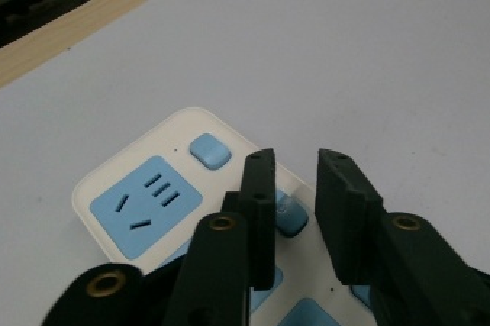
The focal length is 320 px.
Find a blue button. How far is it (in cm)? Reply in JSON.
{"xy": [290, 216], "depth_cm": 9.9}
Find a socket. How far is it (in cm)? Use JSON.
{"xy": [145, 205], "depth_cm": 12.1}
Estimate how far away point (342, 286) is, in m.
0.099
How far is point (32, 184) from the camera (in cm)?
16.8
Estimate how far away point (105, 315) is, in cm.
5.3
